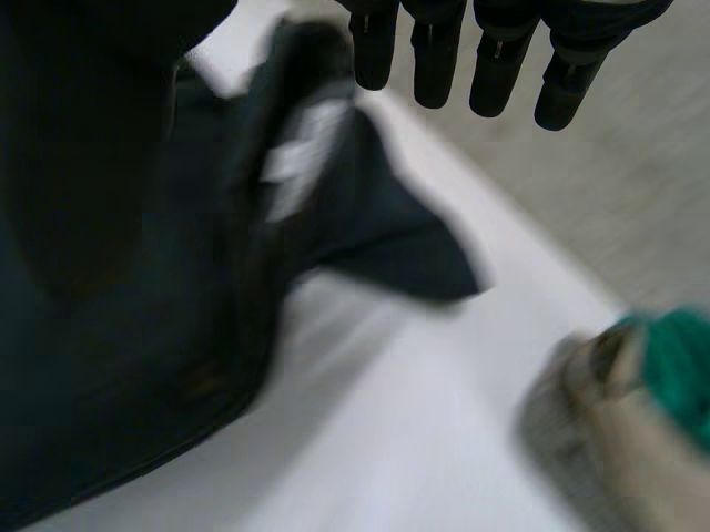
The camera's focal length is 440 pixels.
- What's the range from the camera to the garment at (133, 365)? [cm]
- roughly 23.2 centimeters
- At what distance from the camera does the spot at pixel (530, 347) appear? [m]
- roughly 0.471 meters
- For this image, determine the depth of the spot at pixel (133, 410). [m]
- roughly 0.221 meters
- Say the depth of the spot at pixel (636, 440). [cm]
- roughly 27.9 centimeters
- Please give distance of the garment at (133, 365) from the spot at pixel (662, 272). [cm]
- roughly 65.7 centimeters
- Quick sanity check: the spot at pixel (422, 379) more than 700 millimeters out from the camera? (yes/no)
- no
